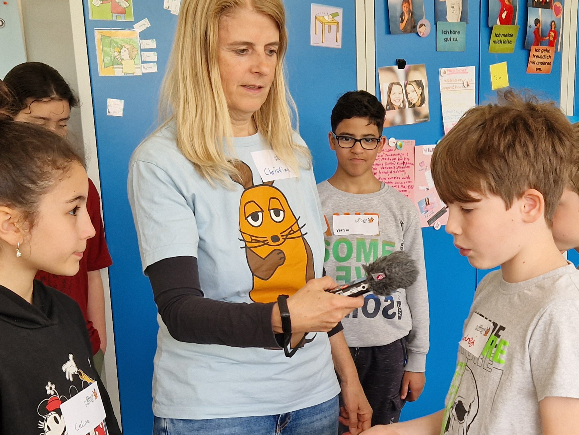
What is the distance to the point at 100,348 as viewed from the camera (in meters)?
1.83

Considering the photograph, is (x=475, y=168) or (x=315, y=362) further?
(x=315, y=362)

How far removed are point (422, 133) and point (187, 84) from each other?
168 centimetres

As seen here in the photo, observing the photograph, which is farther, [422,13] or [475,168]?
[422,13]

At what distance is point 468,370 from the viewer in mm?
1077

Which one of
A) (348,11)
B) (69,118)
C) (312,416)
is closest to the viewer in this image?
(312,416)

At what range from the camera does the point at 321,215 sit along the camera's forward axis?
4.30 ft

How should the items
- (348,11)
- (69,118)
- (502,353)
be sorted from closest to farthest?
(502,353) < (69,118) < (348,11)

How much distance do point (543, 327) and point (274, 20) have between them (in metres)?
0.74

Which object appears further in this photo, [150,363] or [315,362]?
[150,363]

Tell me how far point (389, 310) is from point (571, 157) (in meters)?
0.97

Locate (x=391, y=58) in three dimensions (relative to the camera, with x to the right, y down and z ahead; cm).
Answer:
(42, -66, 249)

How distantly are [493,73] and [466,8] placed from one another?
322mm

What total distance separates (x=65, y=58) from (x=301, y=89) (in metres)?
0.86

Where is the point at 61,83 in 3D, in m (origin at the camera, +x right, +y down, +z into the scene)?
(-0.68, -0.40, 1.75)

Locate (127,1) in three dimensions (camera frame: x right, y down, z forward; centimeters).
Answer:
(-53, -70, 191)

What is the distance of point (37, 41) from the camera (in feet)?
7.22

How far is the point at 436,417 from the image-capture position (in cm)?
121

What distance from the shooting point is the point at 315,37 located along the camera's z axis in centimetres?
229

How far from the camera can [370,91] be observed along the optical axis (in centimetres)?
245

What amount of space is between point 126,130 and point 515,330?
142cm

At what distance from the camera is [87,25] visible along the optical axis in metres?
1.86

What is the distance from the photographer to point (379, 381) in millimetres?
1919
